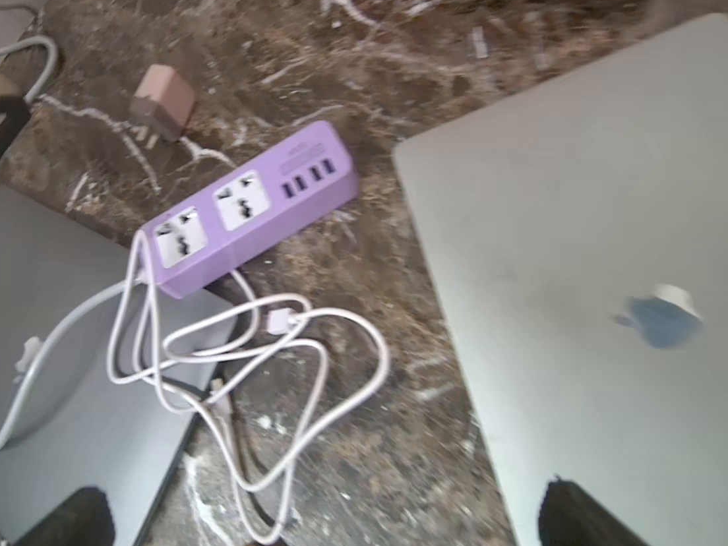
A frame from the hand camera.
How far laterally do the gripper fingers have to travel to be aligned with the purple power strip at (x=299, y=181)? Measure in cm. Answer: 2.1cm to the left, roughly.
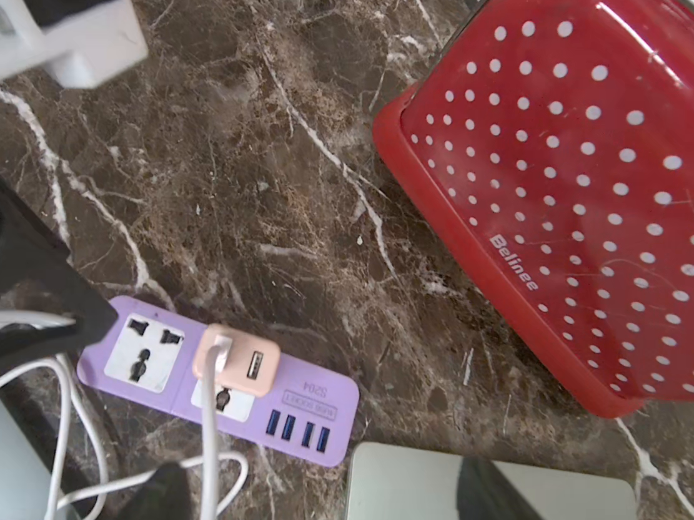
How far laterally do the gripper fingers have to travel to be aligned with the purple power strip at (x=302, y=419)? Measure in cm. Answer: 1.4cm to the left, roughly.
